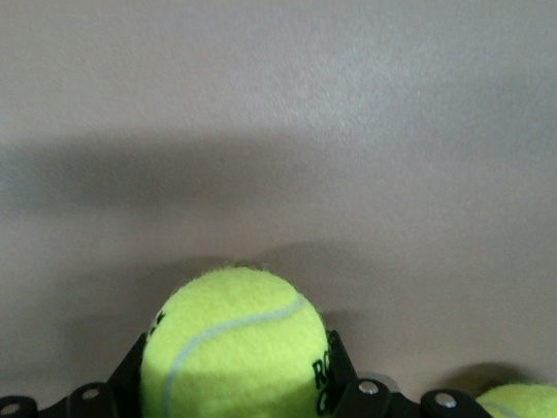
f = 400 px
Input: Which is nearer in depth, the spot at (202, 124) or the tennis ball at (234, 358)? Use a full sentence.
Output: Of the tennis ball at (234, 358) and the spot at (202, 124), the one nearer the lens is the tennis ball at (234, 358).
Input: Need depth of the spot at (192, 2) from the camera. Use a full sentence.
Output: From the lens, the spot at (192, 2) is about 14.5 centimetres away.
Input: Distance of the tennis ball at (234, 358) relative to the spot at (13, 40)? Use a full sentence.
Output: The spot at (13, 40) and the tennis ball at (234, 358) are 13.9 centimetres apart.
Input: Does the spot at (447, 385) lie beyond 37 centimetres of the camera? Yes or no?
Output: No.
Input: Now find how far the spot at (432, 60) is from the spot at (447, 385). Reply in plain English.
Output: Straight-line distance, the spot at (447, 385) to the spot at (432, 60): 13.8 centimetres.
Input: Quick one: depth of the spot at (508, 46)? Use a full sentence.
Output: The distance between the lens and the spot at (508, 46) is 15.5 centimetres.
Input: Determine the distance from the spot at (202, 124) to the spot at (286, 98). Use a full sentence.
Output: A string stretched from the spot at (202, 124) to the spot at (286, 98) would measure 3.4 centimetres.
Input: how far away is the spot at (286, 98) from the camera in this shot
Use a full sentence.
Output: As far as I can tell, the spot at (286, 98) is 15.3 centimetres from the camera.
